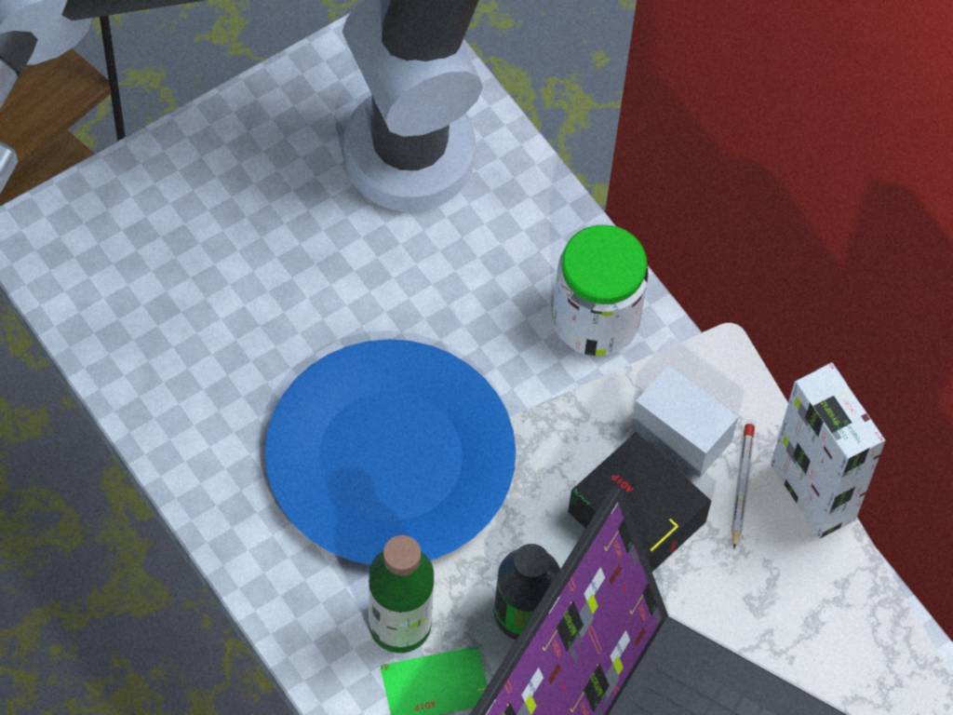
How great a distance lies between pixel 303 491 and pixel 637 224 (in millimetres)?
1059

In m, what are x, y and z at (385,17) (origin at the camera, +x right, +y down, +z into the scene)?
(-0.078, -0.294, 2.501)

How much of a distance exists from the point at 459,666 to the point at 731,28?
83.8 cm

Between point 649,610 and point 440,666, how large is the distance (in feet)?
0.606

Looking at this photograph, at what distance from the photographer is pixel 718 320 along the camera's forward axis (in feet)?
11.241

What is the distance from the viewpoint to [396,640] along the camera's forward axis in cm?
244.5

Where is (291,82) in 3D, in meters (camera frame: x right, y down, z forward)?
(-0.174, -0.259, 2.729)

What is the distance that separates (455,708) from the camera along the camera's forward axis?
245.0 cm

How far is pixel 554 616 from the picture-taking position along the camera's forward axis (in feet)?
7.527

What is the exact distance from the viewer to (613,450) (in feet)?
8.420

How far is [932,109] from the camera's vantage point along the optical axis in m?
2.697

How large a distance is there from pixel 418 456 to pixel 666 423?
0.221 metres

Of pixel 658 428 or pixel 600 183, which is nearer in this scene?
pixel 658 428

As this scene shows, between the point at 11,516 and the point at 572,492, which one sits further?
the point at 11,516

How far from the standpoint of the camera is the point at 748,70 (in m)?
2.997

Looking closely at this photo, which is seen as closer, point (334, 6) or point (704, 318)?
point (704, 318)

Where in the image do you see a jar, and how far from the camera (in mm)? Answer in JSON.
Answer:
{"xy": [599, 290], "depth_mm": 2513}

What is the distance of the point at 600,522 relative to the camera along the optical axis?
2.316 meters

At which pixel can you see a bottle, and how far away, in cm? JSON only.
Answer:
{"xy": [522, 586], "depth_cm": 240.1}
